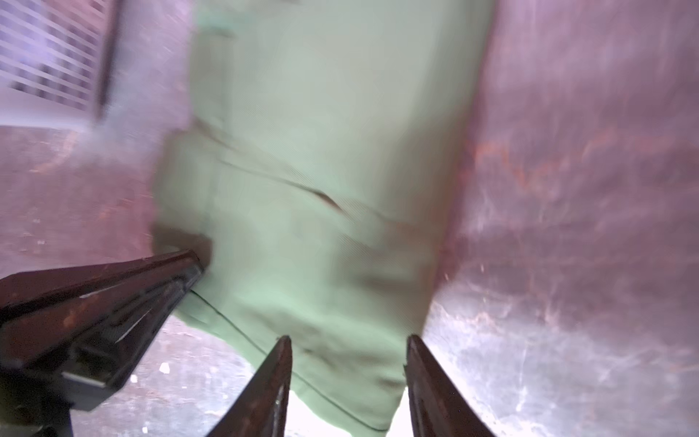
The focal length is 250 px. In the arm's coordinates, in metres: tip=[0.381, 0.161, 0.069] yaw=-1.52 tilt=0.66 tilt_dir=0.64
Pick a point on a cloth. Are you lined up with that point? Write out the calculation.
Cloth: at (309, 170)
Spot straight below the gripper: (375, 321)
Offset right in the picture ≈ -0.036 m
Offset up in the picture ≈ 0.077 m
Picture right, in the arm's axes = (cos(yaw), sin(yaw)) = (cos(-1.52), sin(-1.52)) = (0.051, -0.999)
Picture up, in the arm's axes = (-sin(yaw), cos(yaw)) = (0.999, 0.051)
Move = offset right * picture right + offset up * picture up = -0.036 * (0.051, -0.999) + 0.077 * (0.999, 0.051) = (0.075, 0.040) m
New position = tip + move = (0.381, 0.161) + (0.075, 0.040) = (0.456, 0.201) m
Distance to move = sqrt(0.075^2 + 0.040^2) = 0.085 m
Lined up (within 0.02 m)? 0.085 >= 0.02, so no
